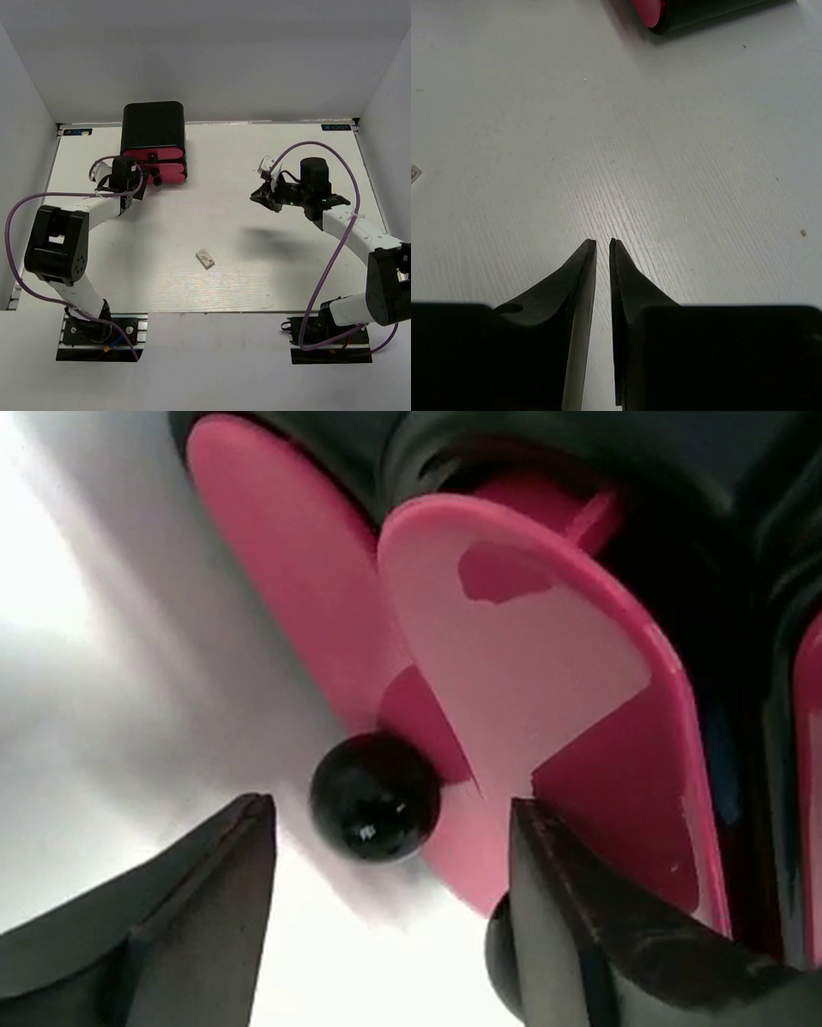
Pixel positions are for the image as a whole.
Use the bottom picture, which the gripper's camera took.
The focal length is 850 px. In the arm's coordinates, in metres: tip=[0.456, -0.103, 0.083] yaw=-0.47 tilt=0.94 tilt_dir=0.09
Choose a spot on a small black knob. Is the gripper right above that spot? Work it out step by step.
Small black knob: at (374, 793)
Spot straight below the gripper: (167, 709)
Error right in the picture ≈ 0.021 m
Error up in the picture ≈ -0.015 m
Picture right, in the arm's axes = (cos(yaw), sin(yaw)) = (cos(-0.47), sin(-0.47)) = (0.892, -0.453)
Picture up, in the arm's axes = (-sin(yaw), cos(yaw)) = (0.453, 0.892)
Move = error right · picture right + error up · picture up = 0.021 · (0.892, -0.453) + (-0.015) · (0.453, 0.892) = (0.012, -0.023) m
Goal = tip + move = (0.456, -0.103) + (0.012, -0.023) = (0.468, -0.126) m
Distance to move = √(0.012² + (-0.023)²) = 0.026 m
Lined up (within 0.02 m)? 0.026 ≥ 0.02, so no
